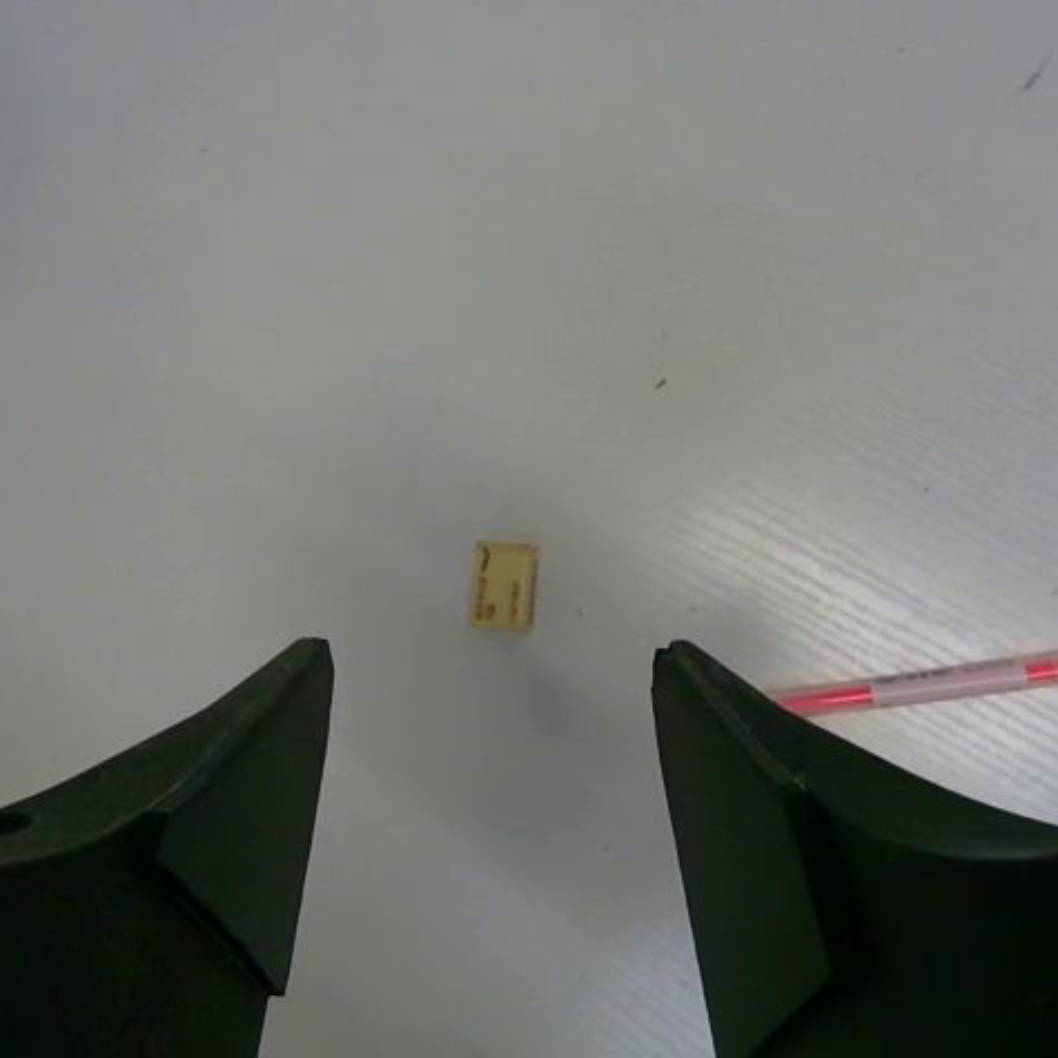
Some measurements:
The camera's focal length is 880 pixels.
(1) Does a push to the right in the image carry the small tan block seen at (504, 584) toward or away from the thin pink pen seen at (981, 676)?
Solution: toward
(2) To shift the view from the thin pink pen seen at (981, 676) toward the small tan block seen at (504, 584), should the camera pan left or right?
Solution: left
